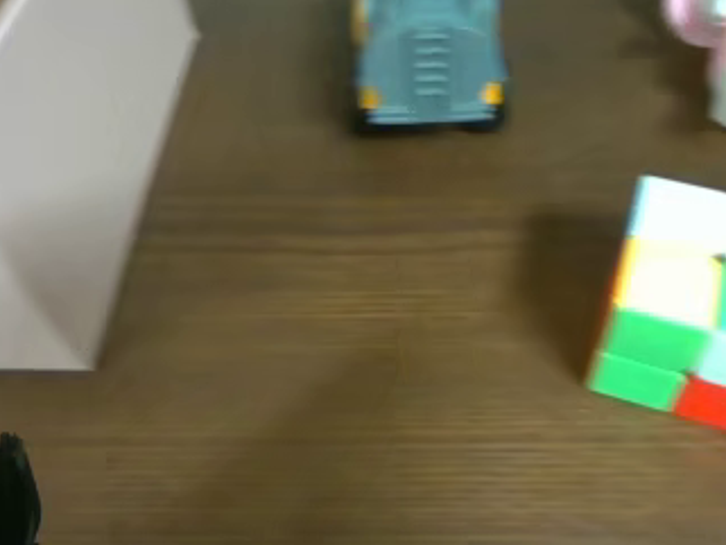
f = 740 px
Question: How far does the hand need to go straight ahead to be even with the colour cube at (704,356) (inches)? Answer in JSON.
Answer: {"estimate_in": 3.6}

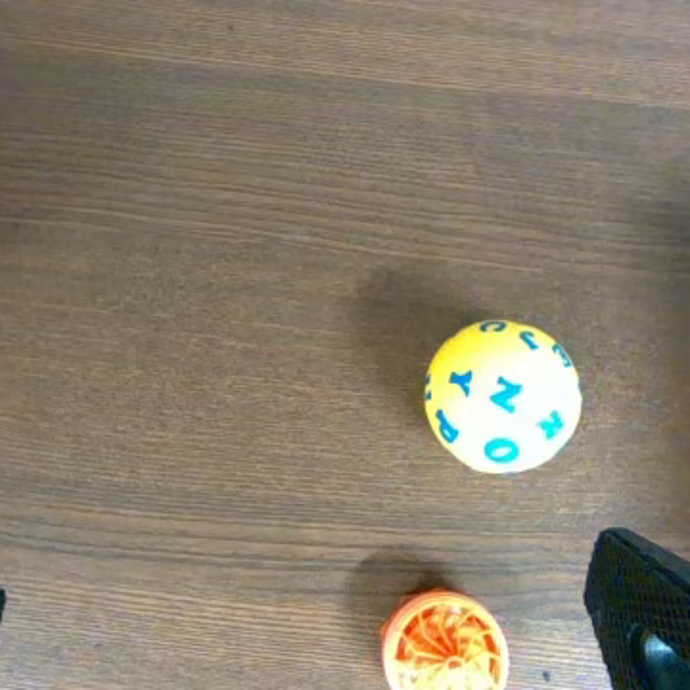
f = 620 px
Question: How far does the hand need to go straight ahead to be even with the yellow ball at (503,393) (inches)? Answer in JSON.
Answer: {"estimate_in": 5.6}

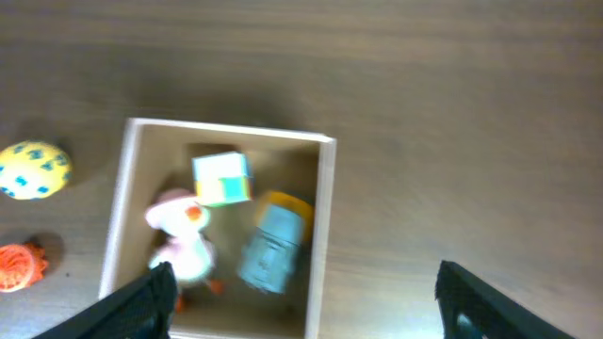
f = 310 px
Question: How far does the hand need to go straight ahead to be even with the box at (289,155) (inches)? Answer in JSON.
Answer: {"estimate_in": 11.0}

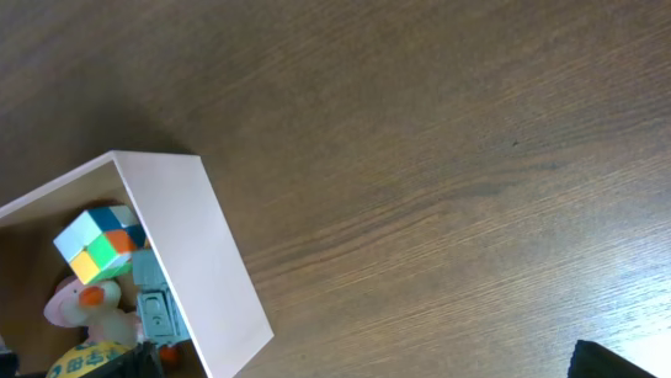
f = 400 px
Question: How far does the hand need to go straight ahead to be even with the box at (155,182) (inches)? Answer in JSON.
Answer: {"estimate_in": 8.3}

